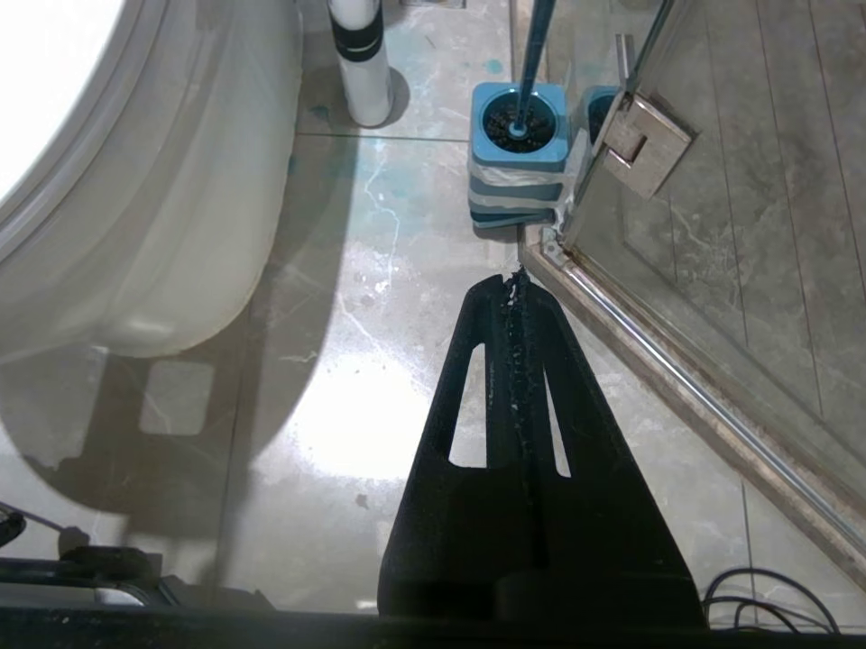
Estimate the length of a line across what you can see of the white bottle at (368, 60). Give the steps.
Actual span ≈ 5.3 cm
Opposite edges: (340, 64), (386, 58)
Span in the image = √((386 − 340)² + (64 − 58)²) = 46 px
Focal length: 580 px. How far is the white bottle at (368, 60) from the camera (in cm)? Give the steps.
Depth = focal length × actual span ÷ span in the image = 580 × 5.3 ÷ 46 = 66.8 cm
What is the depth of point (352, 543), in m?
0.623
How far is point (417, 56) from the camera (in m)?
0.820
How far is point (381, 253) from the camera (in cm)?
72.4
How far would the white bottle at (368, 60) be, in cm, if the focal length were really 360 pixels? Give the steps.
Depth = focal length × actual span ÷ span in the image = 360 × 5.3 ÷ 46 = 41.5 cm
